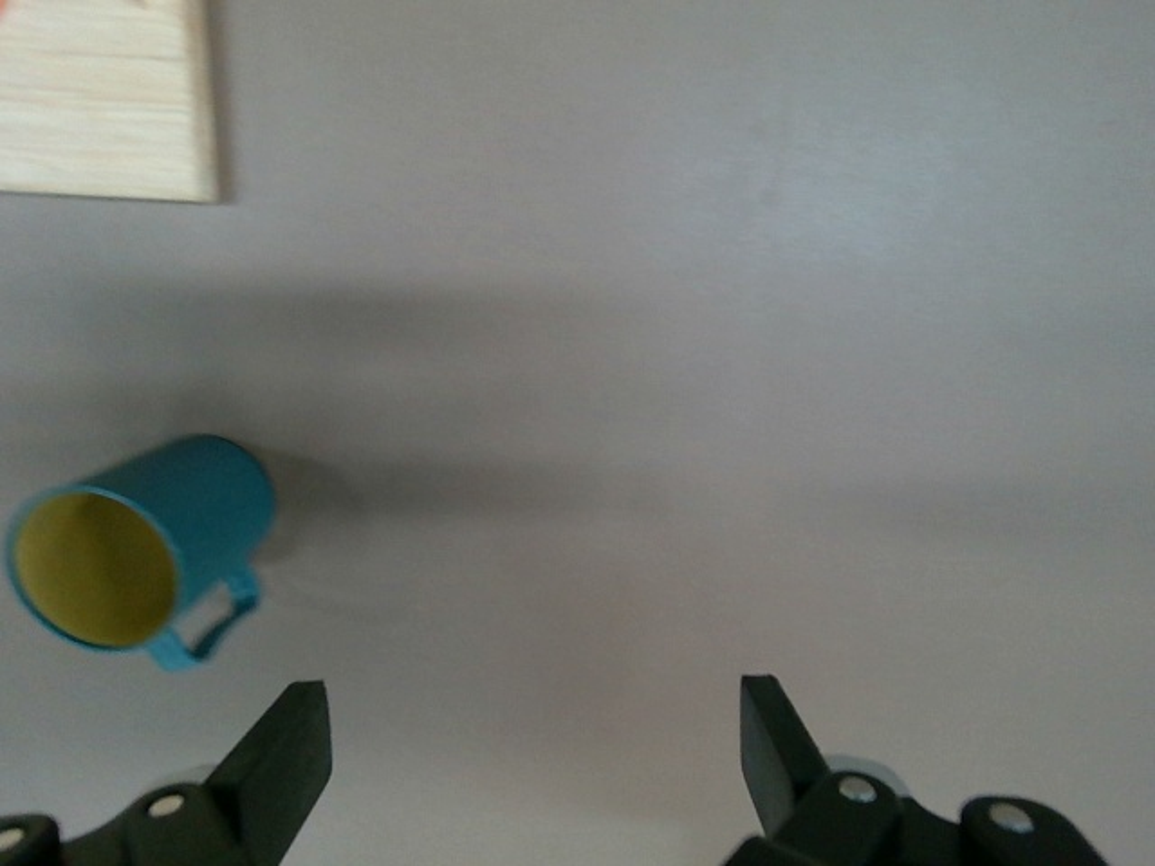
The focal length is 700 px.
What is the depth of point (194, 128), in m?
0.344
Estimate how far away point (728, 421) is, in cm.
37.9
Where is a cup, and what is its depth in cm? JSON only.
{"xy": [118, 551], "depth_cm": 35.6}
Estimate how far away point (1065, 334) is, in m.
0.360
